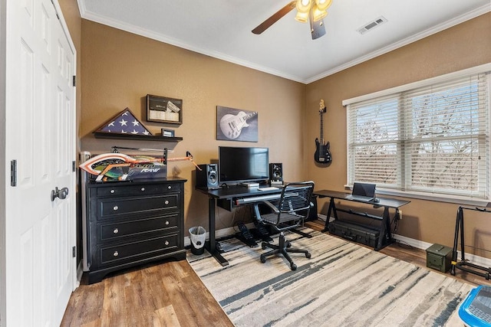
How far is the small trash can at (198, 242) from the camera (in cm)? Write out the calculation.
Opposite edges: (197, 226), (200, 255)
Physical size ≈ 34.9 cm
Size in pixels = √((200 − 197)² + (255 − 226)²) = 29 px
Focal length ≈ 210 px
Distance = focal length × physical size / size in pixels = 210 × 34.9 / 29 = 252.7 cm
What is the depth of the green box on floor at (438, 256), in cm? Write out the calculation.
Opposite edges: (439, 244), (439, 271)
Physical size ≈ 28.6 cm
Size in pixels = 271 − 244 = 27 px
Distance = focal length × physical size / size in pixels = 210 × 28.6 / 27 = 222.4 cm
